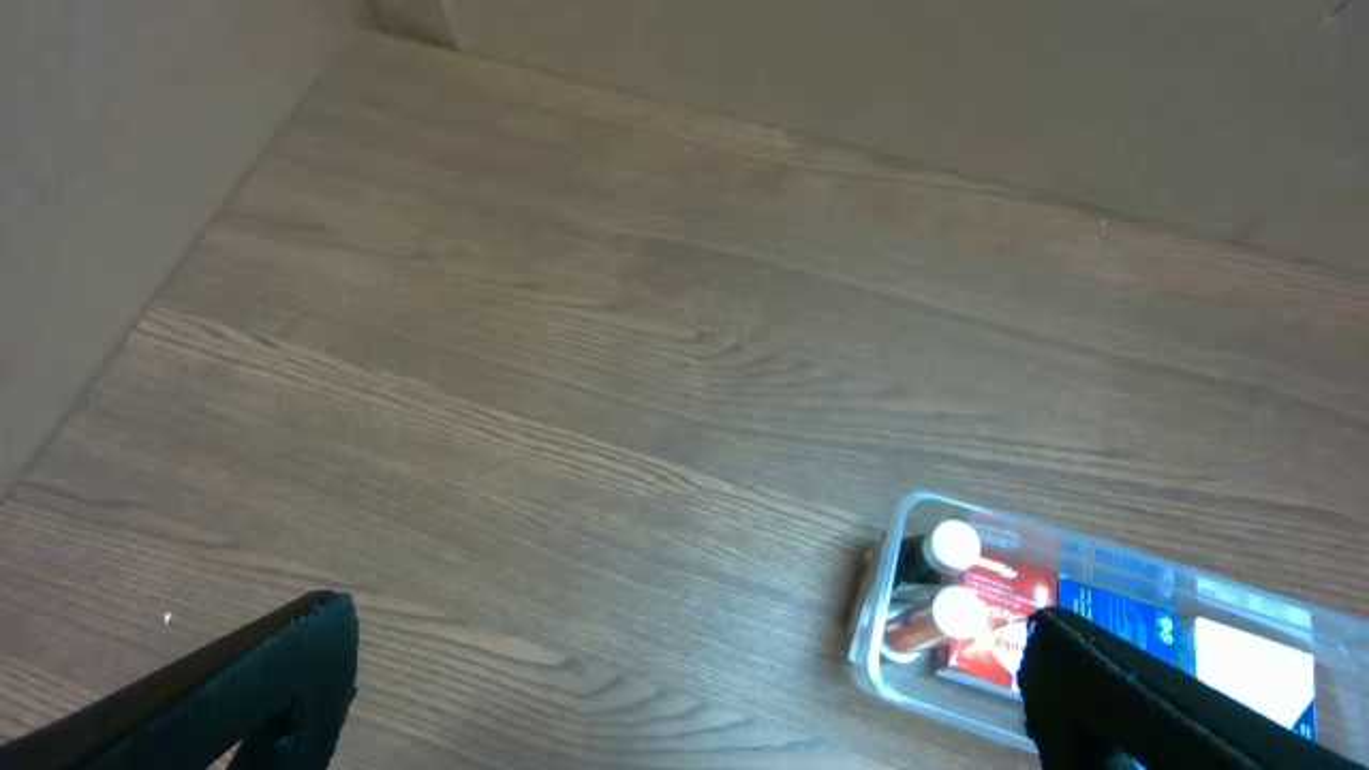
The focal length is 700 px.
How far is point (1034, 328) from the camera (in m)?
0.619
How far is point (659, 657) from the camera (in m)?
0.497
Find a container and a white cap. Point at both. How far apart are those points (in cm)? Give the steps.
Container: at (1029, 544), depth ≈ 46.6 cm
White cap: at (952, 542), depth ≈ 42.2 cm
Offset across the image ≈ 7.1 cm
Depth offset = 46.6 − 42.2 = 4.4 cm
Total distance = √(offset across the image² + depth offset²) = √(7.1² + 4.4²) = 8.4 cm
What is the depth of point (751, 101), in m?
0.690
